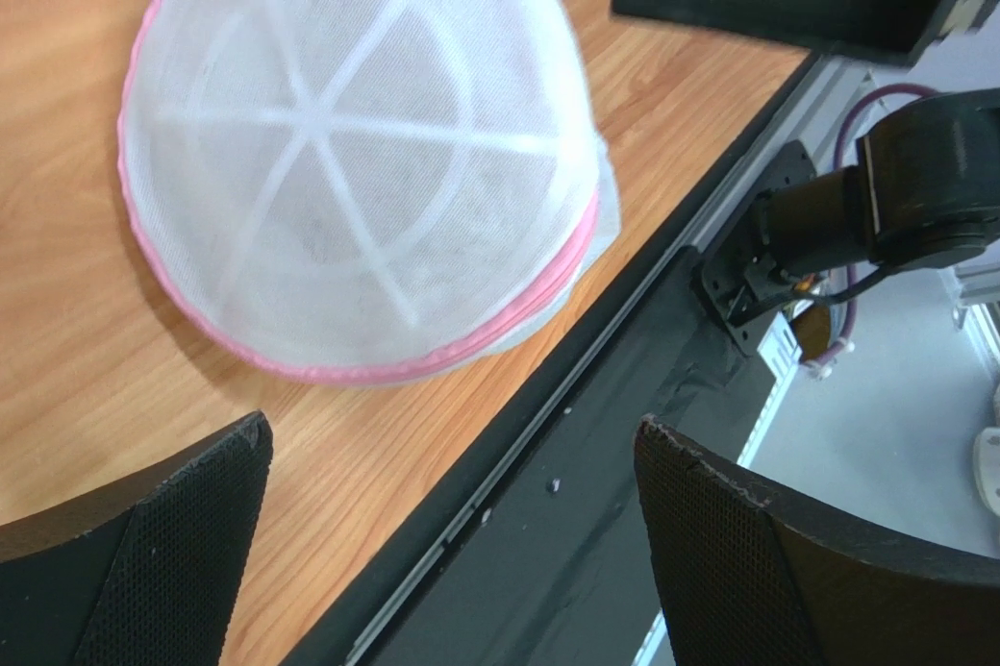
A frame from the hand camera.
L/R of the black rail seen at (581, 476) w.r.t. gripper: Right.
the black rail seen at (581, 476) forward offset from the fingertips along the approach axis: 3in.
